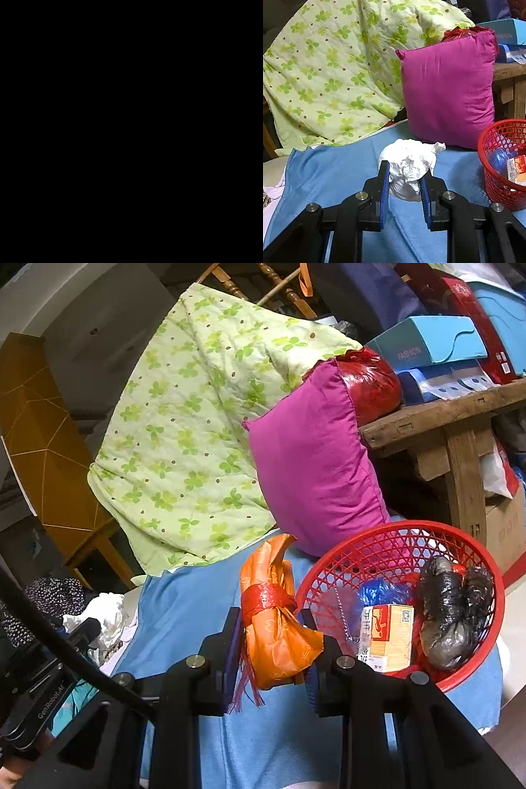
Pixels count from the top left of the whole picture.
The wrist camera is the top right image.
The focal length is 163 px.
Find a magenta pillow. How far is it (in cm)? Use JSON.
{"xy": [448, 90], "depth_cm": 45.5}
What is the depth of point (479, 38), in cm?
35.7
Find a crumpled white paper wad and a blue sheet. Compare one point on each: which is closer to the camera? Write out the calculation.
Crumpled white paper wad: at (409, 164), depth ≈ 12.2 cm
Blue sheet: at (339, 179), depth ≈ 57.9 cm
Compare the depths: 12.2 < 57.9
Closer: crumpled white paper wad
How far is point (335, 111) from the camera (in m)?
1.002
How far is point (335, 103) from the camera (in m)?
1.019
